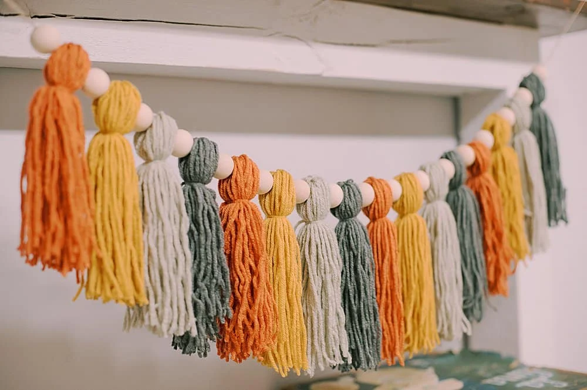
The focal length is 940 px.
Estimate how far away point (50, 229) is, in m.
0.517
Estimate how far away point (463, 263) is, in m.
0.733
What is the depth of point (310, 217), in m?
0.647
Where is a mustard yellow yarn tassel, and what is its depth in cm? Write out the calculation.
Position in the image: (115, 202)
Edges: (114, 80), (117, 302)
Size in pixels = sqrt((117 - 114)**2 + (302 - 80)**2) = 222 px
Physical size ~ 13.0 cm
Distance = focal length * physical size / size in pixels = 940 * 13.0 / 222 = 55.0 cm
